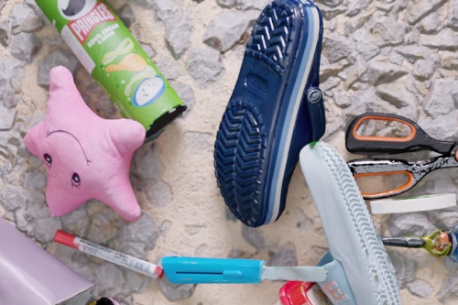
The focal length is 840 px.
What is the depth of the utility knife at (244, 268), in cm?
94.4
